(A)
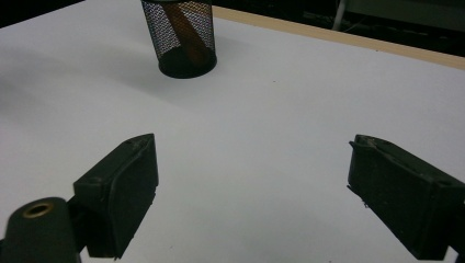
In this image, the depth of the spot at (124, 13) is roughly 18.7 inches.
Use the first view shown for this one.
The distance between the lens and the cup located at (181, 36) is 10.8 inches.
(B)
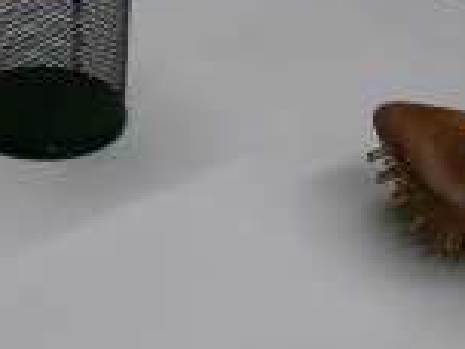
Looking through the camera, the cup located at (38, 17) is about 10.9 inches away.
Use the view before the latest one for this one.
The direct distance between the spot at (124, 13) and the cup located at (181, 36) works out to 11.2 inches.
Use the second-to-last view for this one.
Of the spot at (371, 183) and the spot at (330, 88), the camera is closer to the spot at (371, 183).
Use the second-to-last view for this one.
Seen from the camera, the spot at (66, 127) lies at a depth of 10.1 inches.
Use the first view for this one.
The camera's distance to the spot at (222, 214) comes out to 7.3 inches.
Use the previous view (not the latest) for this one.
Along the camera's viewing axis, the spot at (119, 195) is 2.6 inches out.
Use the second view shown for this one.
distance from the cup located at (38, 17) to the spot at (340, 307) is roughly 6.7 inches
